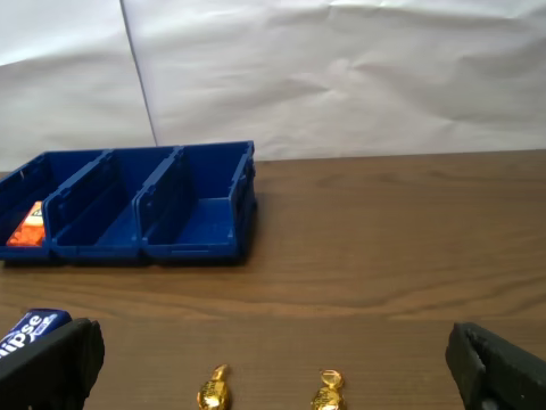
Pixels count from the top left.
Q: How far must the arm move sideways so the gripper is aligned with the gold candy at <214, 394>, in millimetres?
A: Probably 46 millimetres to the left.
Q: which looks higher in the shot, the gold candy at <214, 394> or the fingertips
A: In the shot, the fingertips appear higher than the gold candy at <214, 394>.
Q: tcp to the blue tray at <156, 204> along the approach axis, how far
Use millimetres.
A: About 275 millimetres along the axis.
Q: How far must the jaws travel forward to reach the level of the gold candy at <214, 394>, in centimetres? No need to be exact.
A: Estimated 9 centimetres.
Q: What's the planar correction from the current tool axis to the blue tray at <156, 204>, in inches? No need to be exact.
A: Move the gripper 5 inches to the left and 4 inches down.
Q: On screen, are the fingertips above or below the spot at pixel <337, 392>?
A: The fingertips appear above the spot at pixel <337, 392> in the camera image.
